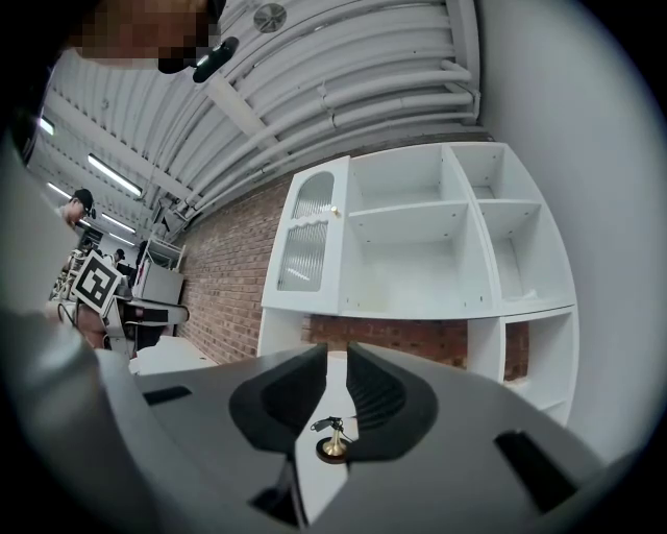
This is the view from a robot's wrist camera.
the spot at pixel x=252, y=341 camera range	90.4 cm
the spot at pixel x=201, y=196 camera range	184.8 cm
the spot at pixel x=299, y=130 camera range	117.8 cm
